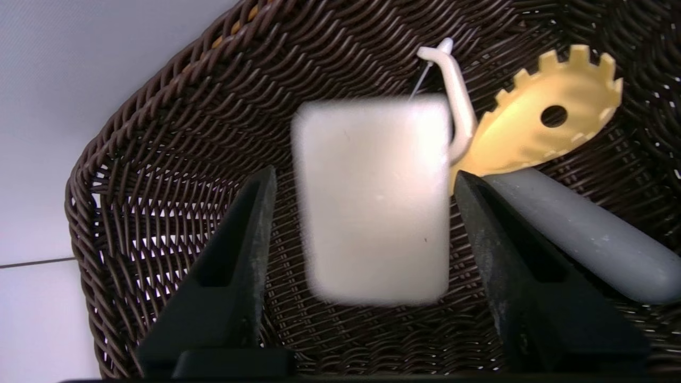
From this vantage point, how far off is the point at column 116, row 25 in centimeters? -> around 13.1 centimeters
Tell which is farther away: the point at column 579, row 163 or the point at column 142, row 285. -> the point at column 142, row 285
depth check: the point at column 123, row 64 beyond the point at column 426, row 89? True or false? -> false
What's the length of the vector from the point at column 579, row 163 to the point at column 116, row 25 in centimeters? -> around 20.8 centimeters
